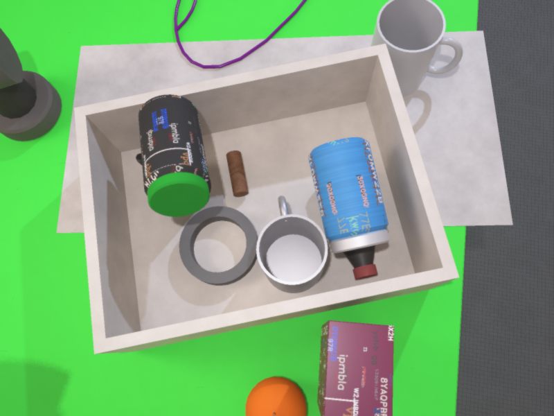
From where the camera stands, is the jar seen at (173, 156) or the mug seen at (291, 251) closer?
The jar is nearer the lens.
Along the viewing direction, how far away is the spot at pixel (311, 160) in centimeters? No need to be exact.
Approximately 54cm.
Please tell me the depth of the cylinder seen at (237, 173) as seen from the camera. In centimeters, please. No need to be exact.
Close to 64cm.
